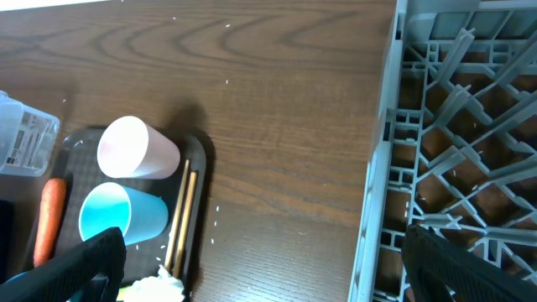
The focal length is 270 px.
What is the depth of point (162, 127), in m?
0.428
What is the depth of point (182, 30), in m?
0.466
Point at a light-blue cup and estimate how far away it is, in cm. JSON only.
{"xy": [120, 206], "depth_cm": 35.3}
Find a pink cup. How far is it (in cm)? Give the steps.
Position in the image: (137, 152)
Edge pixels: (138, 177), (139, 119)
Size in the image = sqrt((139 - 138)**2 + (177 - 119)**2) = 58 px
Physical size ~ 7.1 cm
Distance = focal length * physical size / size in the image = 270 * 7.1 / 58 = 33.1 cm
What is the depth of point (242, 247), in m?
0.341
